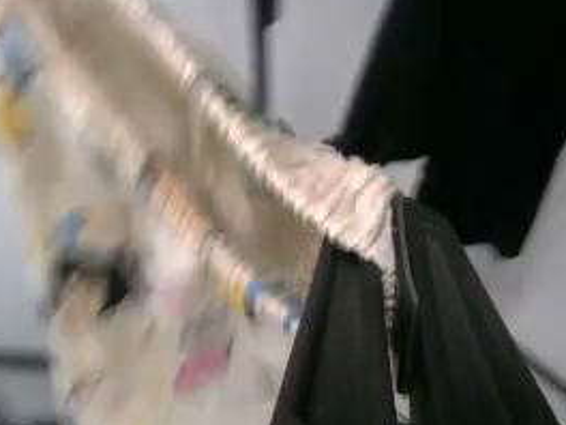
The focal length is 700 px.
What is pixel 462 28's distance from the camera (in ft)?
1.997

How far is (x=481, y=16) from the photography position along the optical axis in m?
0.600

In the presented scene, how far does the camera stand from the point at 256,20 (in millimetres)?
1024

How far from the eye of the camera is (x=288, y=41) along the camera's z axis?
1.655 meters

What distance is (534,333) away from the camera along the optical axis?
123.4 centimetres
